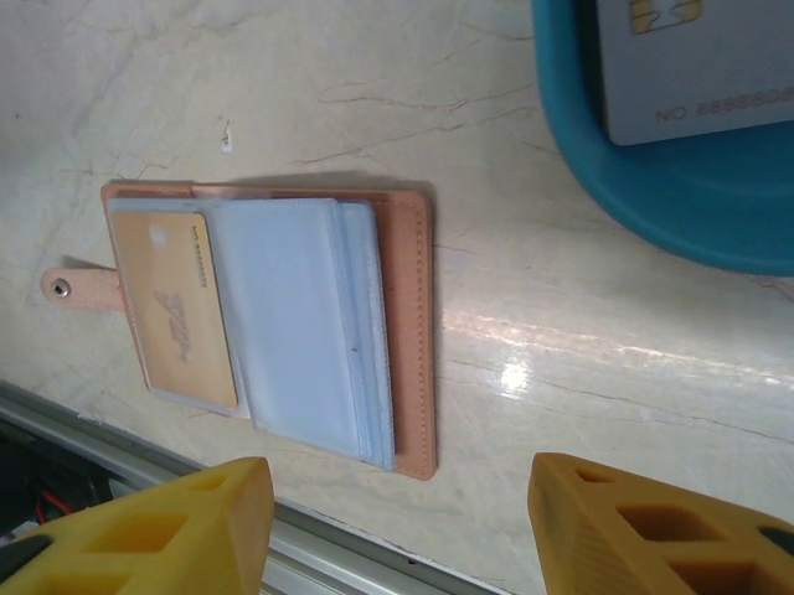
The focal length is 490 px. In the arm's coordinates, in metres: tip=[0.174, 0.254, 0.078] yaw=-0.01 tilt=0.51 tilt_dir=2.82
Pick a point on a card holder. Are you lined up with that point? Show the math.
Card holder: at (405, 335)
Where the gripper would land: (502, 351)
Offset right in the image ~ -0.031 m
Offset up in the image ~ 0.002 m
Image right, in the arm's axes = (cos(yaw), sin(yaw)) = (cos(-0.01), sin(-0.01)) = (1.000, -0.010)
Image up, in the arm's axes = (-sin(yaw), cos(yaw)) = (0.010, 1.000)
Move = offset right * image right + offset up * image up = -0.031 * (1.000, -0.010) + 0.002 * (0.010, 1.000) = (-0.031, 0.002) m
New position = tip + move = (0.174, 0.254) + (-0.031, 0.002) = (0.143, 0.256) m
Distance to move = sqrt((-0.031)**2 + 0.002**2) = 0.031 m
Lined up (within 0.02 m)? 0.031 >= 0.02, so no
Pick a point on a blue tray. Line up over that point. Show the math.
Blue tray: at (670, 197)
Where the gripper would land: (502, 351)
Offset right in the image ~ 0.038 m
Offset up in the image ~ 0.050 m
Image right, in the arm's axes = (cos(yaw), sin(yaw)) = (cos(-0.01), sin(-0.01)) = (1.000, -0.010)
Image up, in the arm's axes = (-sin(yaw), cos(yaw)) = (0.010, 1.000)
Move = offset right * image right + offset up * image up = 0.038 * (1.000, -0.010) + 0.050 * (0.010, 1.000) = (0.038, 0.050) m
New position = tip + move = (0.174, 0.254) + (0.038, 0.050) = (0.212, 0.304) m
Distance to move = sqrt(0.038**2 + 0.050**2) = 0.063 m
Already lined up (within 0.02 m)? 0.063 >= 0.02, so no
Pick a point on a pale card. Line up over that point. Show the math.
Pale card: at (695, 62)
Where the gripper would land: (502, 351)
Offset right in the image ~ 0.039 m
Offset up in the image ~ 0.076 m
Image right, in the arm's axes = (cos(yaw), sin(yaw)) = (cos(-0.01), sin(-0.01)) = (1.000, -0.010)
Image up, in the arm's axes = (-sin(yaw), cos(yaw)) = (0.010, 1.000)
Move = offset right * image right + offset up * image up = 0.039 * (1.000, -0.010) + 0.076 * (0.010, 1.000) = (0.040, 0.076) m
New position = tip + move = (0.174, 0.254) + (0.040, 0.076) = (0.214, 0.330) m
Distance to move = sqrt(0.040**2 + 0.076**2) = 0.086 m
Already lined up (within 0.02 m)? 0.086 >= 0.02, so no
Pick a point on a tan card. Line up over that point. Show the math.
Tan card: at (180, 310)
Where the gripper would land: (502, 351)
Offset right in the image ~ -0.140 m
Offset up in the image ~ -0.006 m (measured parallel to the ground, though from here the point appears above the landing spot)
Image right, in the arm's axes = (cos(yaw), sin(yaw)) = (cos(-0.01), sin(-0.01)) = (1.000, -0.010)
Image up, in the arm's axes = (-sin(yaw), cos(yaw)) = (0.010, 1.000)
Move = offset right * image right + offset up * image up = -0.140 * (1.000, -0.010) + (-0.006) * (0.010, 1.000) = (-0.140, -0.005) m
New position = tip + move = (0.174, 0.254) + (-0.140, -0.005) = (0.034, 0.249) m
Distance to move = sqrt((-0.140)**2 + (-0.005)**2) = 0.140 m
Already lined up (within 0.02 m)? 0.140 >= 0.02, so no
